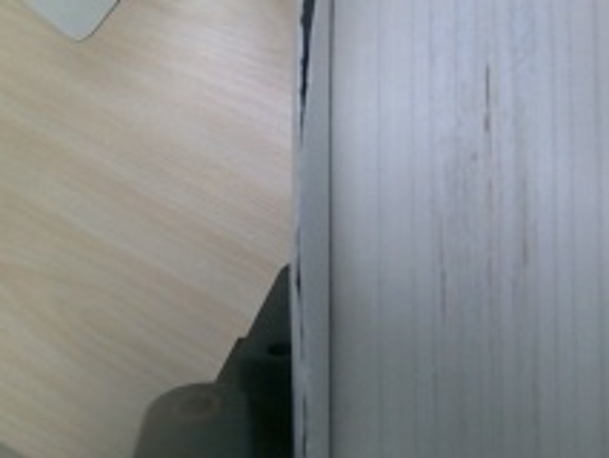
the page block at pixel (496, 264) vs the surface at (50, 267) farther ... the surface at (50, 267)
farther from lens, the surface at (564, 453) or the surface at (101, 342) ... the surface at (101, 342)
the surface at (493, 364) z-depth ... 63 mm
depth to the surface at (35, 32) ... 344 mm
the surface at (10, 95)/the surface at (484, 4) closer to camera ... the surface at (484, 4)
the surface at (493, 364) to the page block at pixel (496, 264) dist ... 11 mm
